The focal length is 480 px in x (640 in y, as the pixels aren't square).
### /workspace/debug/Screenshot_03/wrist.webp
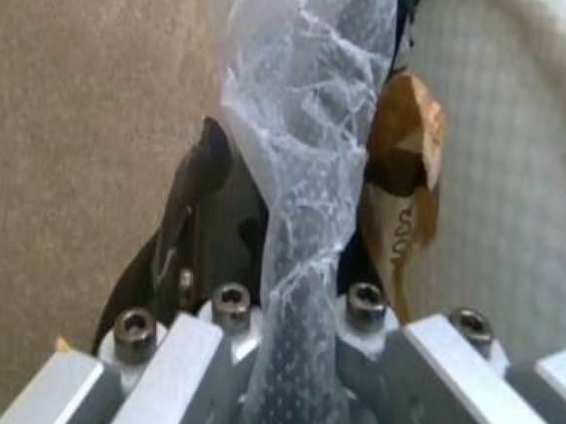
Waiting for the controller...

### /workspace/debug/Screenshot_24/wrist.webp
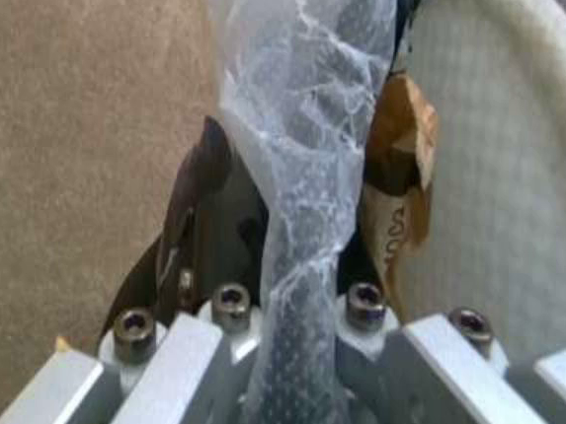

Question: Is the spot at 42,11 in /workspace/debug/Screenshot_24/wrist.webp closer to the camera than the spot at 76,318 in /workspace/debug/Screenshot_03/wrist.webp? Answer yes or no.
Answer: no

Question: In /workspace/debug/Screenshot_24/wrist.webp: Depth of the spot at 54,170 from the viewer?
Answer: 0.449 metres

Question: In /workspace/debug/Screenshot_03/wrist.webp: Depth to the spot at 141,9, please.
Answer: 0.578 metres

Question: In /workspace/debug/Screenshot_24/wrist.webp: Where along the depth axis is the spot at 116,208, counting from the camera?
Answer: 0.475 metres

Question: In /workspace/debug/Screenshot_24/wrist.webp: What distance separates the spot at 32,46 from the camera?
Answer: 0.472 metres

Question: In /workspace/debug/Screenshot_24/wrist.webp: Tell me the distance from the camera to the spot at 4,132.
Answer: 0.430 metres

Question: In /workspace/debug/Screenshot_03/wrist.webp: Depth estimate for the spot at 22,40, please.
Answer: 0.471 metres

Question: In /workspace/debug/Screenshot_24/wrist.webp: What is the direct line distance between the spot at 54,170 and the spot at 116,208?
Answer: 0.067 metres

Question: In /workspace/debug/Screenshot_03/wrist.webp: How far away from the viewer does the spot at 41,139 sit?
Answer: 0.456 metres

